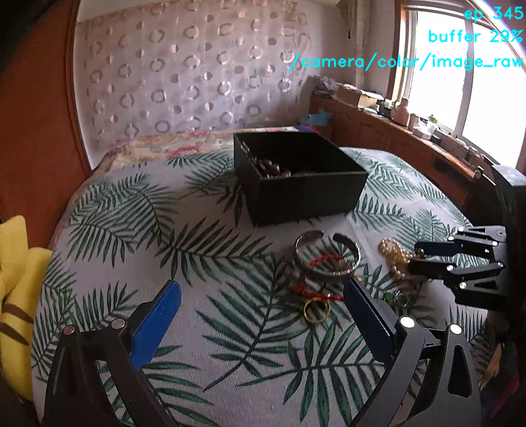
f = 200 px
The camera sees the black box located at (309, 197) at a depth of 19.5 cm.
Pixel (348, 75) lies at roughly 159.2 cm from the camera.
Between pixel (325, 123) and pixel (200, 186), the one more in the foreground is pixel (200, 186).
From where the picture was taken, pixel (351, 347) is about 11.8 cm away.
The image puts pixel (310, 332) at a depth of 12.8 cm.
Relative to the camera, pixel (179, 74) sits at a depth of 135.4 cm.
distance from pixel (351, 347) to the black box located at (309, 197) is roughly 14.1 cm
